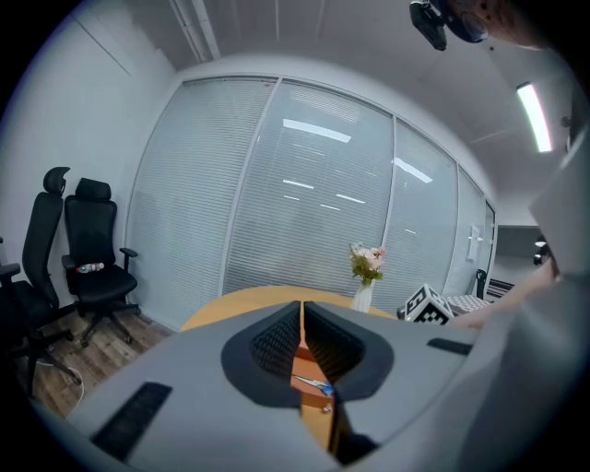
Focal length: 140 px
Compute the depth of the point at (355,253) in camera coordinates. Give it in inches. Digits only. 18.6
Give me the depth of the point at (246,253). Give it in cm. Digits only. 91.1
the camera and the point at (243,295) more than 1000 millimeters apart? No.
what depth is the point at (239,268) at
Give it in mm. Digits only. 912
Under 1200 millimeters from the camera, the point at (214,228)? Yes.
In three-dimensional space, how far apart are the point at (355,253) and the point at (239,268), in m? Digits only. 0.768
